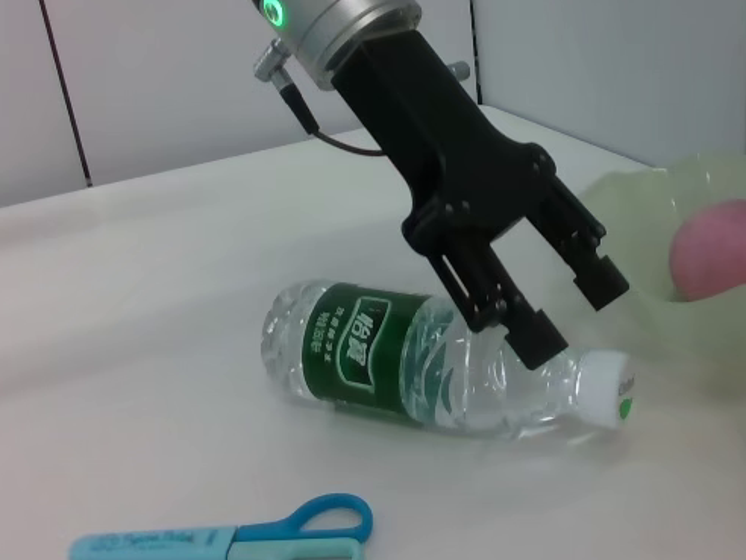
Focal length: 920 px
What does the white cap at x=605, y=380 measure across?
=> 2.5cm
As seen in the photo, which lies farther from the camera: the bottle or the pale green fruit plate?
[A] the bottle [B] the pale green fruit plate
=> B
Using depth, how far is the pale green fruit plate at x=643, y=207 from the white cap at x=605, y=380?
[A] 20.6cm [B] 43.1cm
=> A
